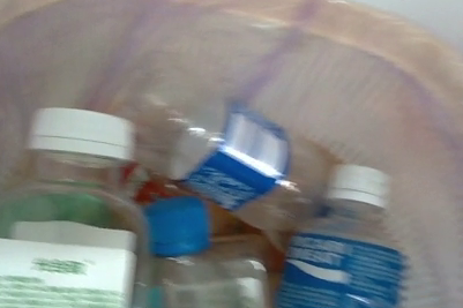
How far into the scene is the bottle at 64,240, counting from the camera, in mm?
173 mm.
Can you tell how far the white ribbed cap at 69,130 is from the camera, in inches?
7 in.
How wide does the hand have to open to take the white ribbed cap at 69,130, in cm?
2 cm.
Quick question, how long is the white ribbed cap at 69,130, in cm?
4 cm.
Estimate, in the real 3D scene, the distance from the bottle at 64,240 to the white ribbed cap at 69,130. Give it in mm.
44 mm.
